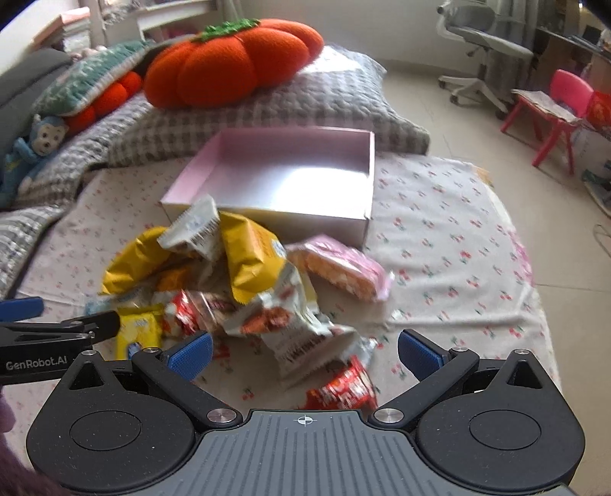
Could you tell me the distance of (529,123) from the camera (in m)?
1.213

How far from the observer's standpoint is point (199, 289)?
0.294 meters

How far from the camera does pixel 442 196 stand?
36.3 cm

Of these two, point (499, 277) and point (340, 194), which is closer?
point (499, 277)

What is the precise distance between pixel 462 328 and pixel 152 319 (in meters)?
0.306

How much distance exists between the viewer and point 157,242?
276 mm

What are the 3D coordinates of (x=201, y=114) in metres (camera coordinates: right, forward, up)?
(-0.193, 0.449, 0.274)

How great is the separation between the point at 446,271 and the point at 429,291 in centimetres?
3.8

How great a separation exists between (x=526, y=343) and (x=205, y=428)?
308 mm

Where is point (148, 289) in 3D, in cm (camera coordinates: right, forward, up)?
(-18.2, 29.2, -3.0)

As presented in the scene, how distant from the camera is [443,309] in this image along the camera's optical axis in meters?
0.262

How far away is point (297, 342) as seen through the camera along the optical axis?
0.203m

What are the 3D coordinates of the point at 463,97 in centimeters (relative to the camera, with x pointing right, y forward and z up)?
(100.7, 139.1, 105.9)

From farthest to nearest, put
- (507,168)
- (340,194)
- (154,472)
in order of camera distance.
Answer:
(507,168), (340,194), (154,472)

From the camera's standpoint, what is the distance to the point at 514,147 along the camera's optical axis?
1.049m

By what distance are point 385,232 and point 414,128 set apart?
235 millimetres

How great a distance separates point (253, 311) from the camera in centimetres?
21.1

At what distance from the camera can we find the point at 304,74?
20.49 inches

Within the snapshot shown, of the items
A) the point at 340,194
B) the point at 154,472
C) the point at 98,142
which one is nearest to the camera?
the point at 154,472

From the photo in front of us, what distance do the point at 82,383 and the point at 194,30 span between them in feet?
7.179

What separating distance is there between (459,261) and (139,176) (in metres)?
0.552

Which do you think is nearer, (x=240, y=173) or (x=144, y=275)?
(x=144, y=275)

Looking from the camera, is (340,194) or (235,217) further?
(340,194)
